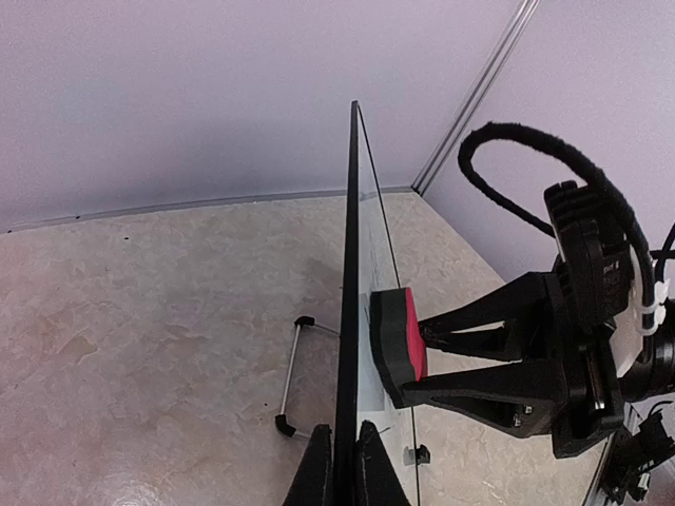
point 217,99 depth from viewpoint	464 mm
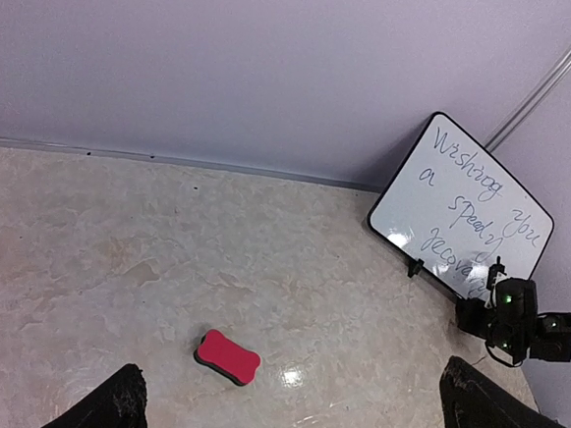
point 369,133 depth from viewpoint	659 mm
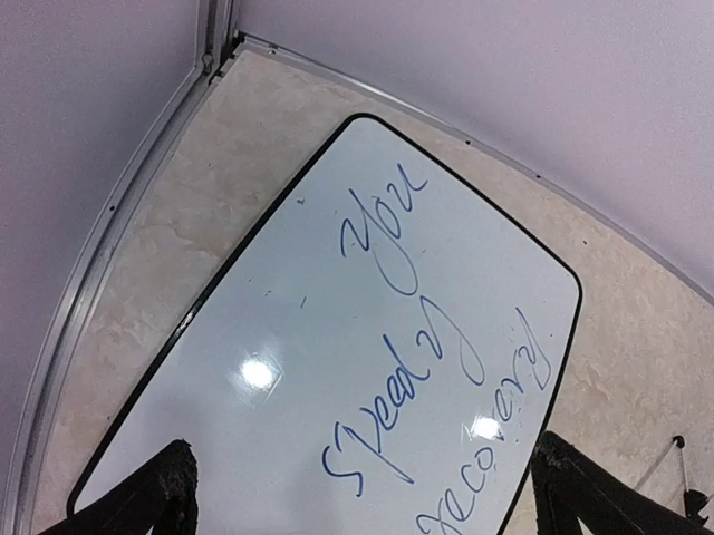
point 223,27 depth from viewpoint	326 mm
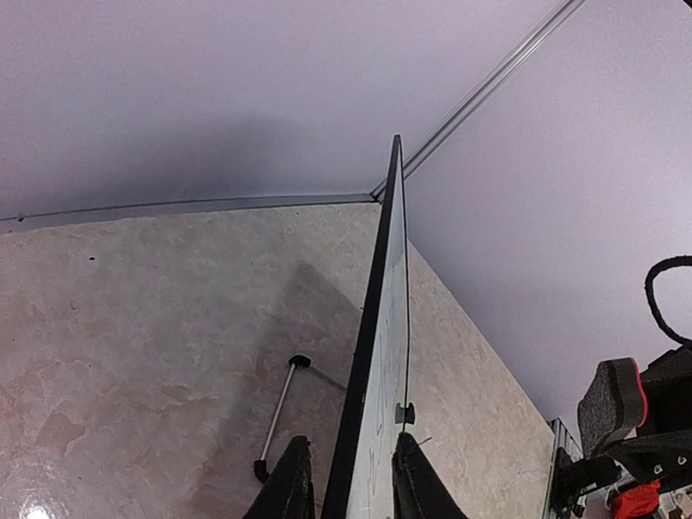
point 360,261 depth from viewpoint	659 mm
